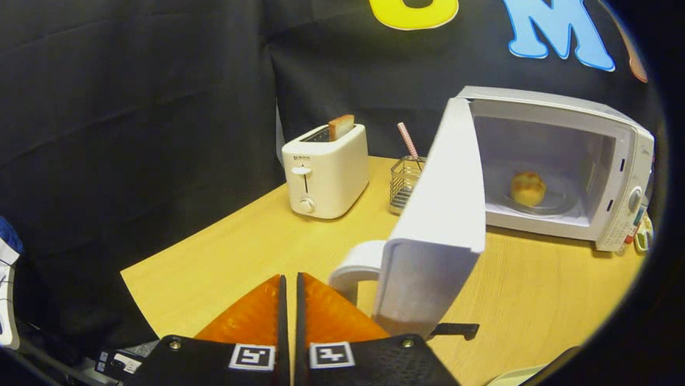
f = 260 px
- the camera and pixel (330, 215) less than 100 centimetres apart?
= Yes.
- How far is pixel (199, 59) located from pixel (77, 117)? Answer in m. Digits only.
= 0.438
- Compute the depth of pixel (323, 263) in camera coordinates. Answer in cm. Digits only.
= 40.3
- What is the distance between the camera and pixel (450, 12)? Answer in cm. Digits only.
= 48.2
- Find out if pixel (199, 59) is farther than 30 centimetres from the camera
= Yes.
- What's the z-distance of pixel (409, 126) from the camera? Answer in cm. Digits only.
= 73.8
